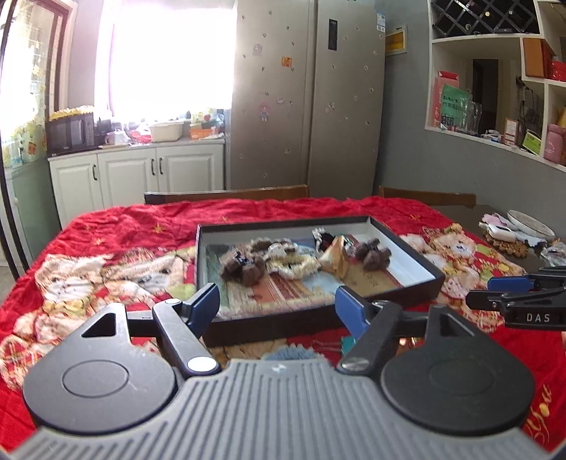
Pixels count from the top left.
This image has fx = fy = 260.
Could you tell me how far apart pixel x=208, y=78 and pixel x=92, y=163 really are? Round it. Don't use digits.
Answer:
One hundred twelve centimetres
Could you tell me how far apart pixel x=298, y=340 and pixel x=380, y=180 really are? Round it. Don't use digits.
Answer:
One hundred fifty-nine centimetres
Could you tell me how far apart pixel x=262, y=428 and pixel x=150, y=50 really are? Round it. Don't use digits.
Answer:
Two hundred forty-two centimetres
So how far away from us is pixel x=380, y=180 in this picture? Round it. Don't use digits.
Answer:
One hundred sixty-six centimetres
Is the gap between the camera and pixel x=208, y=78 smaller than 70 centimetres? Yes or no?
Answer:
No
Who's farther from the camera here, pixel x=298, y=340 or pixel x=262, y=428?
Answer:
Pixel x=298, y=340
